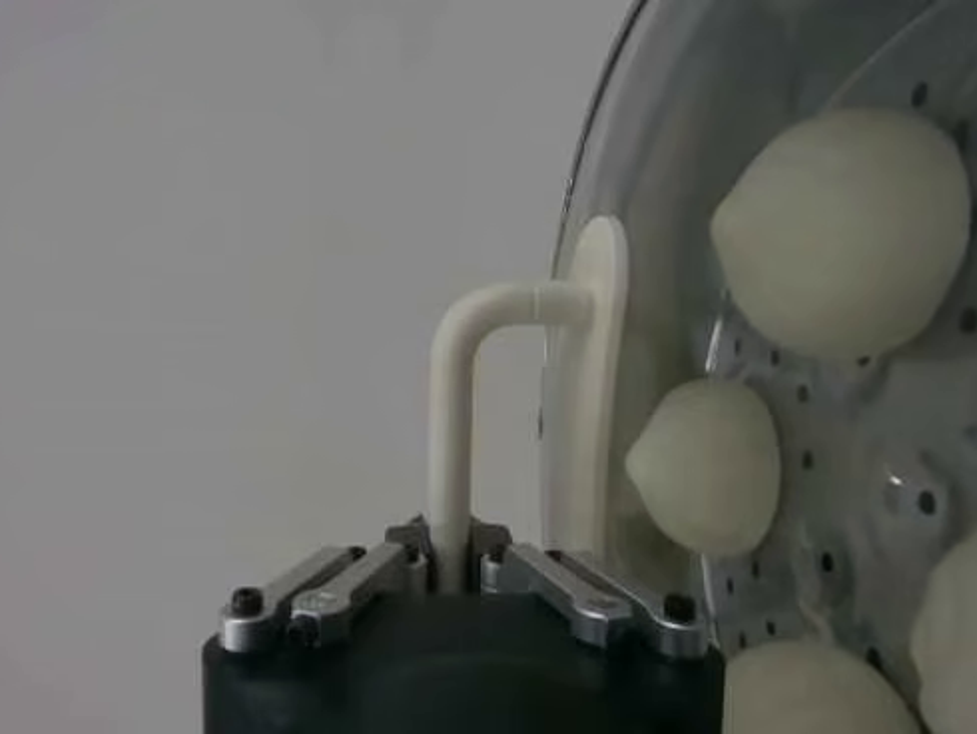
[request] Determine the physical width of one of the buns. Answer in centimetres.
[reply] One of the buns has a width of 6.3 centimetres.
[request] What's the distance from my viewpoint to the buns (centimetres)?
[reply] The buns sit 17.3 centimetres from the camera.
